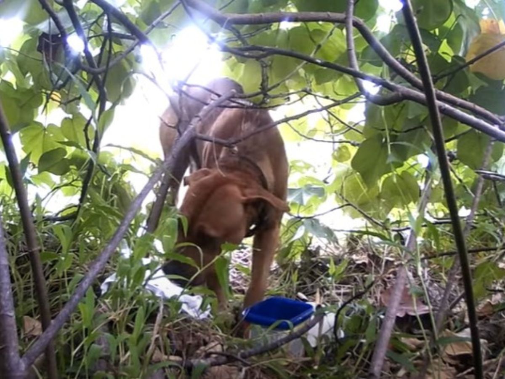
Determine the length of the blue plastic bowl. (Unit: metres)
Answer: 0.15
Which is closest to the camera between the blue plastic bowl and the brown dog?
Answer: blue plastic bowl
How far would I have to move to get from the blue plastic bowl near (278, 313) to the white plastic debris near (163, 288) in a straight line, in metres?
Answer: 0.26
